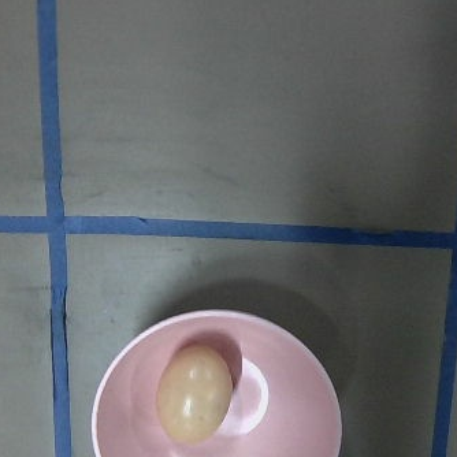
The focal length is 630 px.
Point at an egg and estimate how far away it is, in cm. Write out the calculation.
Position in the image: (193, 393)
Endpoints: (194, 345), (194, 442)
Size in pixels = 442 - 345 = 97 px
Real size: about 5.5 cm
Depth = focal length * real size / size in pixels = 630 * 5.5 / 97 = 35.7 cm
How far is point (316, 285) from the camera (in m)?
0.382
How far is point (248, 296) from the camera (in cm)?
38.2
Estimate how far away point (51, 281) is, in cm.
37.5
